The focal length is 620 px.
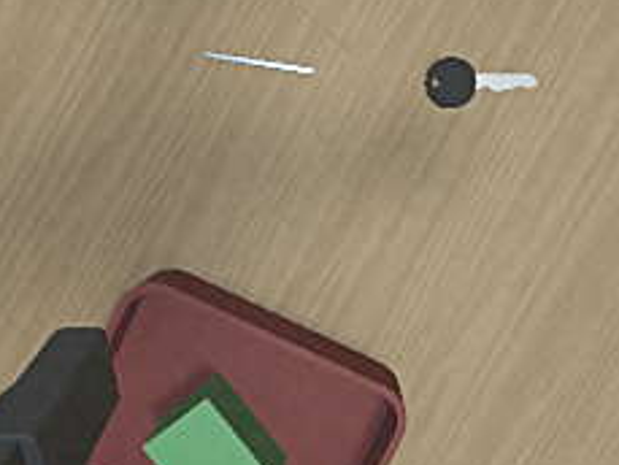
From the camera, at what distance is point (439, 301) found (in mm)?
289

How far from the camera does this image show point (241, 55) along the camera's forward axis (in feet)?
0.91

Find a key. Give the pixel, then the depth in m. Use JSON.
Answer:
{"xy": [466, 82], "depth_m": 0.270}

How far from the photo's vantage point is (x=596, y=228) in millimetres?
279

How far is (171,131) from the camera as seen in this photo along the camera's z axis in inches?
11.19

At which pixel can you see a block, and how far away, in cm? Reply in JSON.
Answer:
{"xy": [217, 455], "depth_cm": 27.1}

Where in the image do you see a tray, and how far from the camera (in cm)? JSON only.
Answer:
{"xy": [285, 398], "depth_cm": 29.6}

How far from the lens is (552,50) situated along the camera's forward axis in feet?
0.88

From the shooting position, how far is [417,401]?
0.30m

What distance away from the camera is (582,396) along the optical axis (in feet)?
0.96

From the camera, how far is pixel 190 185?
0.29 metres
